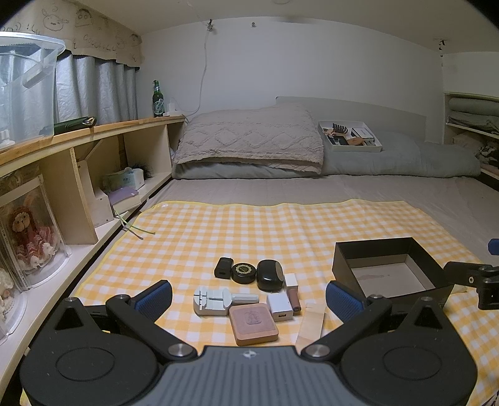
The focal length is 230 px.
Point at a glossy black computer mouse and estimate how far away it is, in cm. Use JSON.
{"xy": [269, 269], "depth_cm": 44.0}
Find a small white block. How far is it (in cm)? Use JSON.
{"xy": [278, 302], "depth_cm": 36.3}
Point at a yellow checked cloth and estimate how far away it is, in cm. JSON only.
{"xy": [298, 236], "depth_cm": 61.1}
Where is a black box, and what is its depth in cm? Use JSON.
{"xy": [395, 268], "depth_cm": 44.0}
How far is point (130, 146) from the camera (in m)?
1.03
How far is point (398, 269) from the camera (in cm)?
43.5
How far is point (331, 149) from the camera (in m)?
1.09
